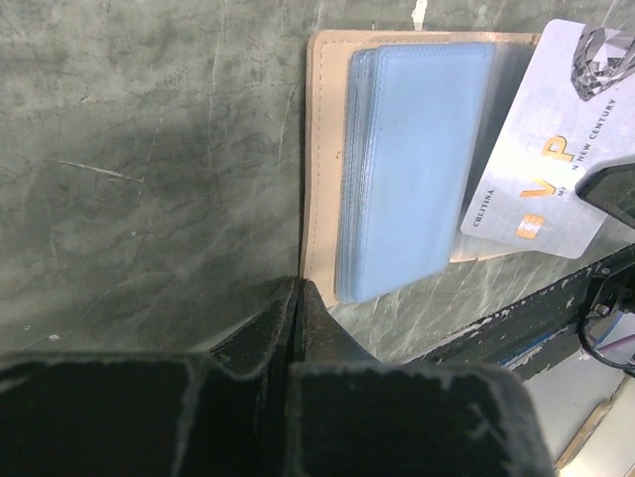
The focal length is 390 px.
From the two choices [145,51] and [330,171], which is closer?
[145,51]

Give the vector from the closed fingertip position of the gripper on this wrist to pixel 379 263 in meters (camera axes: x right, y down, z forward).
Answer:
(0.024, -0.010, 0.005)

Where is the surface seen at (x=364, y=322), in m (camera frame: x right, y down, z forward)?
(0.023, 0.040, 0.189)

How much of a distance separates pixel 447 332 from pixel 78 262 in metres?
0.21

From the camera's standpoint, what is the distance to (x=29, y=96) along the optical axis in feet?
0.28

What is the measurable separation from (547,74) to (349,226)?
0.09m

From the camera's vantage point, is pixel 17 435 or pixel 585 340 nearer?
pixel 17 435

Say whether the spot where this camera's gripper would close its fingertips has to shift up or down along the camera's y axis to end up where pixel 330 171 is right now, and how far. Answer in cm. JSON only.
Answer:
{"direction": "up", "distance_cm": 4.2}

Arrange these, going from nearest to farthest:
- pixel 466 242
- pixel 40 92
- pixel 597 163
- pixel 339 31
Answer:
pixel 40 92, pixel 339 31, pixel 597 163, pixel 466 242

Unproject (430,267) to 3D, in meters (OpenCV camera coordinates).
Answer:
(0.051, 0.012, 0.173)

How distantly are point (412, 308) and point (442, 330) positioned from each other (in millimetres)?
43

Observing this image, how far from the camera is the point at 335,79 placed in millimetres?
117

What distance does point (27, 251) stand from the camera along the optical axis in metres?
0.10

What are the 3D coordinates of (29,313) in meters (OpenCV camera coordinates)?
(-0.078, 0.020, 0.104)

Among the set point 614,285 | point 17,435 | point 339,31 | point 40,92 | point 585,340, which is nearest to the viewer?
point 17,435

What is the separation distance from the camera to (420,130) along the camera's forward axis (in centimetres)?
13.4

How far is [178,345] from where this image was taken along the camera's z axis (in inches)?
5.32

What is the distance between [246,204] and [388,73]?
2.34 inches

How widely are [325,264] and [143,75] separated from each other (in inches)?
3.45

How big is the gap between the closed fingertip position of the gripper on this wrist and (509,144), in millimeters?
94

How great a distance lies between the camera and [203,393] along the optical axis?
0.125 ft

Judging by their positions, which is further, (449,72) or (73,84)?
(449,72)

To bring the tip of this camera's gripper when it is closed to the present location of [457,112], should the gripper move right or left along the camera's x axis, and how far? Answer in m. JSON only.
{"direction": "right", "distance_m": 0.050}

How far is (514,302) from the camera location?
280mm

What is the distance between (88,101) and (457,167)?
12.5cm

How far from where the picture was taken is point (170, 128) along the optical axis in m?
0.10

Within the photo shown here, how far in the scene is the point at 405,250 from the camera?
159 millimetres
